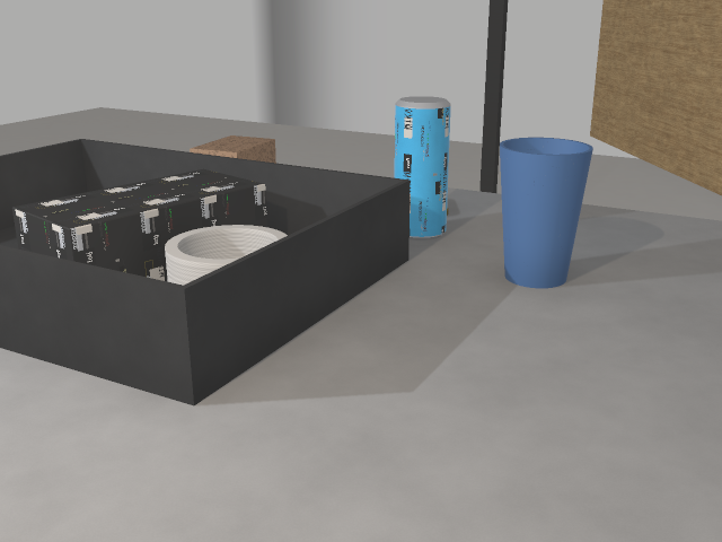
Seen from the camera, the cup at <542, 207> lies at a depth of 624 millimetres.
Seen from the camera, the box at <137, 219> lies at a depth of 622 millimetres.
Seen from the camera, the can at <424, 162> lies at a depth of 746 millimetres.
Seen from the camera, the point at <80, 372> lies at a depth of 516 millimetres.
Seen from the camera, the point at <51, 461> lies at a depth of 421 millimetres.
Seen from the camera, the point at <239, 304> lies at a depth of 499 millimetres.
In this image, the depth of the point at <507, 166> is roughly 632 millimetres.
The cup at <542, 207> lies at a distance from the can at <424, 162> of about 157 millimetres.
